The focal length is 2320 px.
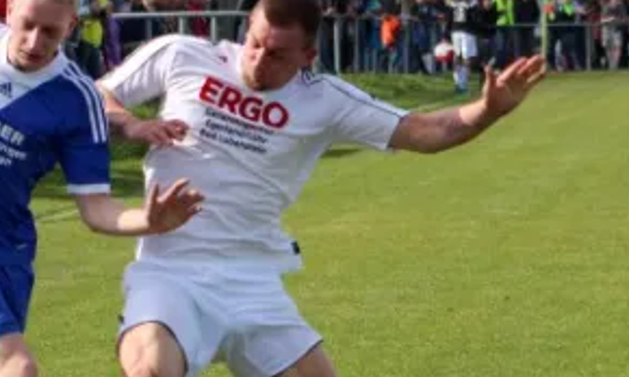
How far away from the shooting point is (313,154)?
7420 mm

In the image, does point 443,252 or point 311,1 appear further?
point 443,252

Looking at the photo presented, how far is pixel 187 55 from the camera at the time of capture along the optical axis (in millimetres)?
7338

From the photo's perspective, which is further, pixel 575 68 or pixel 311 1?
pixel 575 68

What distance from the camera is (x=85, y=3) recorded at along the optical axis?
2342cm

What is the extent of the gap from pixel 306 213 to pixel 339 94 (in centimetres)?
1042

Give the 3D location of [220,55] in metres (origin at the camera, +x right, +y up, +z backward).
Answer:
(-0.30, 0.42, -7.35)

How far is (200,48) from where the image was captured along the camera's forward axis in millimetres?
7348

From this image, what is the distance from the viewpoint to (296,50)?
709cm

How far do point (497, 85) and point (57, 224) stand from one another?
9910 millimetres

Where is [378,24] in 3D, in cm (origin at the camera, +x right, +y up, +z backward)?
(109, 281, -4000)

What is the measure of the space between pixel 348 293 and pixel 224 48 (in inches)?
222

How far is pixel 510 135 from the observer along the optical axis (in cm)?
2698

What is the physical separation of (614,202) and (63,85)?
1175 cm

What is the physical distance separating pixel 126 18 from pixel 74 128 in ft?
62.1

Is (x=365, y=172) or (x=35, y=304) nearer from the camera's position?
(x=35, y=304)

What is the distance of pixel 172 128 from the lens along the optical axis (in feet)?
23.0

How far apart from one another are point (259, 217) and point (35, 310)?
5.38 meters

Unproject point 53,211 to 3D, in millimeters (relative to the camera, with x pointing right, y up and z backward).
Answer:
(-1986, -172, -17598)

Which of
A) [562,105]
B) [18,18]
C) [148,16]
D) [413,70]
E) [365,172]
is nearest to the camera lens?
[18,18]

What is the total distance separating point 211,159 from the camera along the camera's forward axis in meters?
7.21

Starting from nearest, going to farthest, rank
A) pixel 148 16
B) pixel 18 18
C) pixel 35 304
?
pixel 18 18, pixel 35 304, pixel 148 16

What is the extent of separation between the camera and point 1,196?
22.3ft
